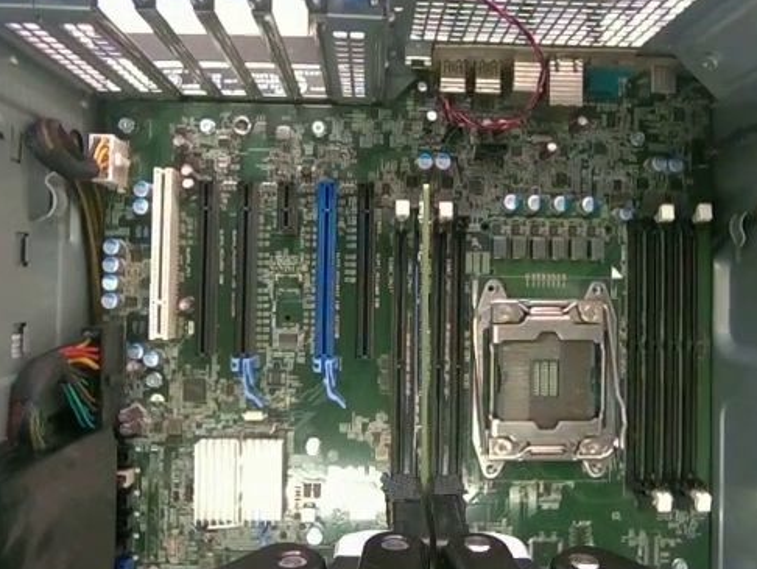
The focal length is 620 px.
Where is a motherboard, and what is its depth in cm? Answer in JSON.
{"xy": [360, 296], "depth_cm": 32.2}
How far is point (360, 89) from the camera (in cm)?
30.3
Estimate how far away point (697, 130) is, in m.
0.335
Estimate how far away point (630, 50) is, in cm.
29.8
